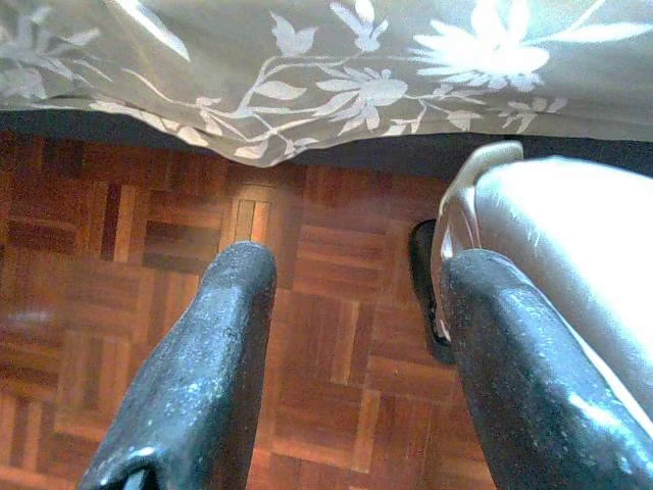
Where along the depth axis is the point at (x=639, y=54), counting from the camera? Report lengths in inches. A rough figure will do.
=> 8 in
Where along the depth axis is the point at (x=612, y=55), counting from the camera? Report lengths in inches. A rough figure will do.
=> 8 in
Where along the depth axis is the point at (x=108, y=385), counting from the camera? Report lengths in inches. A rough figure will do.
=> 28 in
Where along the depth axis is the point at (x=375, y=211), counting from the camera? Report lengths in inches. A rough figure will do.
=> 25 in
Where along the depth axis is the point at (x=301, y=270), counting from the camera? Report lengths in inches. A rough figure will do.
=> 26 in
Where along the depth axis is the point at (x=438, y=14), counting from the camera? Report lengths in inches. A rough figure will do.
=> 8 in
